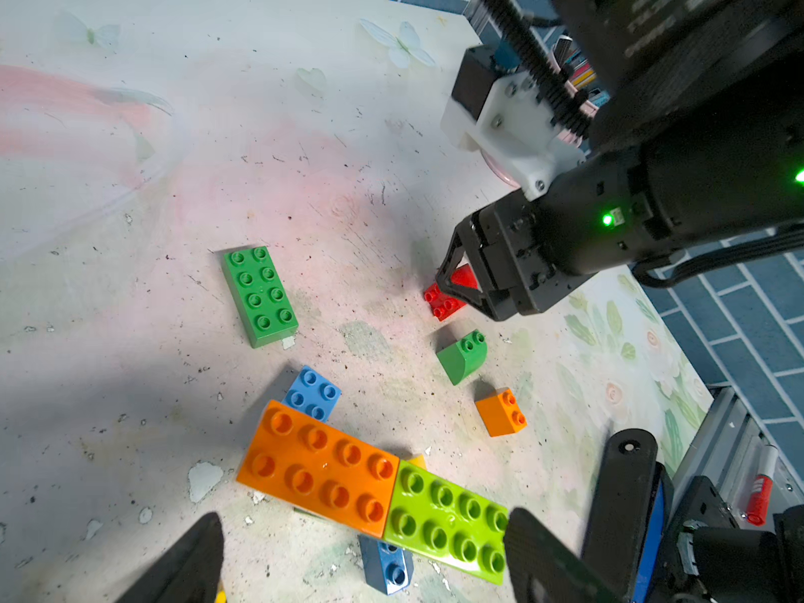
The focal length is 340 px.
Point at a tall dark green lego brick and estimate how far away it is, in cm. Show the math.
Location: (461, 359)
Edge pixels: (445, 369), (487, 344)
Span in the image = √((487 - 445)² + (369 - 344)²) = 49 px
Real span ≈ 4.2 cm
Distance = focal length · real span / span in the image = 340 · 4.2 / 49 = 29.1 cm
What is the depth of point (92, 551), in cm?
17.2
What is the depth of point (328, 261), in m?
0.29
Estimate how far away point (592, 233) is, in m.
0.16
